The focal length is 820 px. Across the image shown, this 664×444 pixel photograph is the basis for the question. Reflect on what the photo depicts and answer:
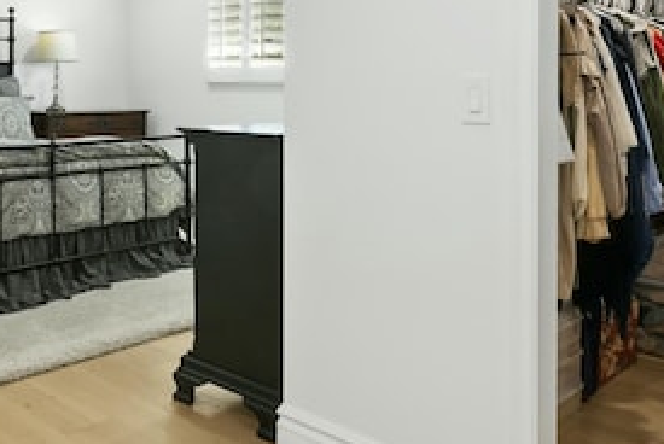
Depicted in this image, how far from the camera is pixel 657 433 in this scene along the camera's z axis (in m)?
2.87

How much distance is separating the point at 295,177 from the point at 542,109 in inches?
30.9

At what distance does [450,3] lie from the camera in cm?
201

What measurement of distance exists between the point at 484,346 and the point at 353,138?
25.1 inches

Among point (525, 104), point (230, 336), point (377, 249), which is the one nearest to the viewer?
point (525, 104)

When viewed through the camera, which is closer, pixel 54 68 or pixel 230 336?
pixel 230 336

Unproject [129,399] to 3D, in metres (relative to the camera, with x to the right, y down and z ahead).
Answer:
(-0.72, 0.62, 2.87)

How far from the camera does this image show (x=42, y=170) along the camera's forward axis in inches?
158

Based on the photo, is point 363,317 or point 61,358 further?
point 61,358

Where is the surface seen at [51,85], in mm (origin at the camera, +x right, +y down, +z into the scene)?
(-2323, -1129, 6505)

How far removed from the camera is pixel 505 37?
191 centimetres

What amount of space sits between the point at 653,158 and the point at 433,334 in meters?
1.23

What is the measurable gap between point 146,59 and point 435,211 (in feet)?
17.7

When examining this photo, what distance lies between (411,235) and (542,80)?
0.51 metres

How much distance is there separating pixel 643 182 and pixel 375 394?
1.14 metres

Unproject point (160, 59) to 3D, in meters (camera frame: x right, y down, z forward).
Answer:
(-1.48, -1.40, 6.84)

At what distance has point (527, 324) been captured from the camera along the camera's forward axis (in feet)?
6.45

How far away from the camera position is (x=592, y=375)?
3.15 metres

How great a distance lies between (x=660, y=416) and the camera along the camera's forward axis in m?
3.01

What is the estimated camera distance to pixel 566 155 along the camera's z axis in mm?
2205

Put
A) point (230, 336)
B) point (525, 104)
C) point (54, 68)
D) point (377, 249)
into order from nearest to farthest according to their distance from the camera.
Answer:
point (525, 104) → point (377, 249) → point (230, 336) → point (54, 68)

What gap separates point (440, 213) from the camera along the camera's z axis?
209 centimetres

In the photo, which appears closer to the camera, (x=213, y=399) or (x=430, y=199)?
(x=430, y=199)
